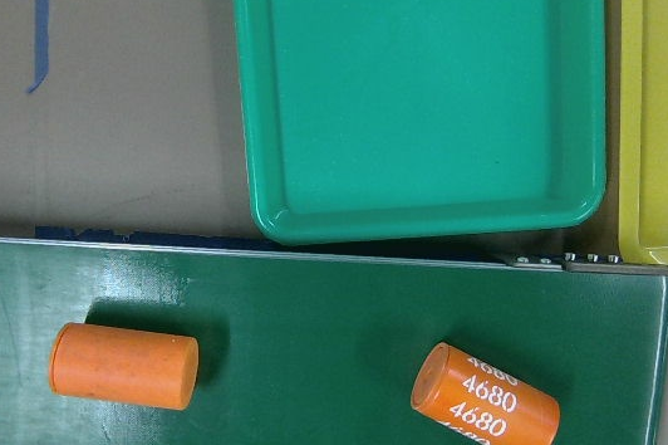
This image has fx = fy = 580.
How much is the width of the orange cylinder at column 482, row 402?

4.7 cm or so.

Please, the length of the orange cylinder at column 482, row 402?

Roughly 9.3 cm at its longest.

